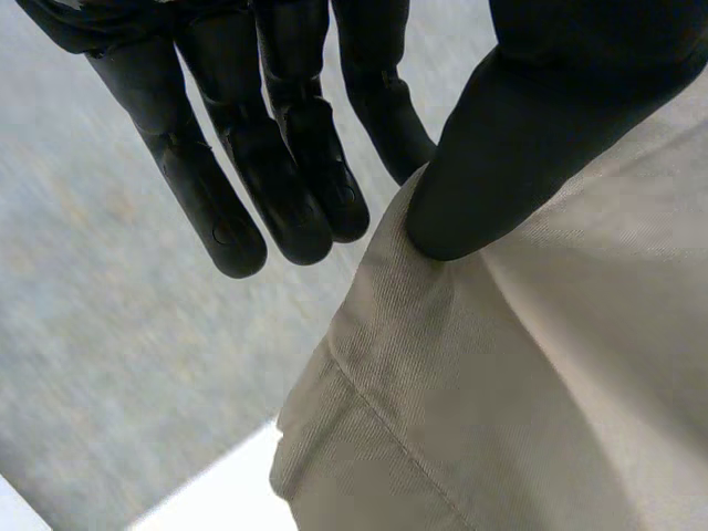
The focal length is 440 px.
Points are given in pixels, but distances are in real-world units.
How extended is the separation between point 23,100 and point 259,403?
0.525 m

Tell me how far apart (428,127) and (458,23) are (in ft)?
0.683

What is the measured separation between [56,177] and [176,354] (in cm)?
28.8

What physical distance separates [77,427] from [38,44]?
50.7 cm

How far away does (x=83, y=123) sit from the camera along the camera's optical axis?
569 mm

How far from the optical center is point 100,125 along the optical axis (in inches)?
22.71

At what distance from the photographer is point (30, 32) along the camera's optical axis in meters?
0.536

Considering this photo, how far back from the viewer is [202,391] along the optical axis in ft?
2.172

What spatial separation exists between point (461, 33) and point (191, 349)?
2.440 feet

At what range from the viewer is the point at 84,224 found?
0.579 m

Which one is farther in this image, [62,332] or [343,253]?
[343,253]

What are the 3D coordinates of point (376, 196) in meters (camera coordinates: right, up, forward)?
(0.039, 0.131, 0.779)

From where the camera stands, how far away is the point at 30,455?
583mm

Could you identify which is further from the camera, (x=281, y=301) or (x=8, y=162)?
(x=281, y=301)

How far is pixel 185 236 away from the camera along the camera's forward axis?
0.632m

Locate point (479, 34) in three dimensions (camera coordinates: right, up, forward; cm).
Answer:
(24.1, 45.4, 83.5)

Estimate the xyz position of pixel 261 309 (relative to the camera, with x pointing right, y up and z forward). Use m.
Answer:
(-0.148, -0.063, 0.689)

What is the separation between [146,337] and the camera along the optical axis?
0.626m

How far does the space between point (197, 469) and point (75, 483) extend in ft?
0.533

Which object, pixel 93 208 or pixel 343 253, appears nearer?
pixel 93 208

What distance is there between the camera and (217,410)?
0.672 m
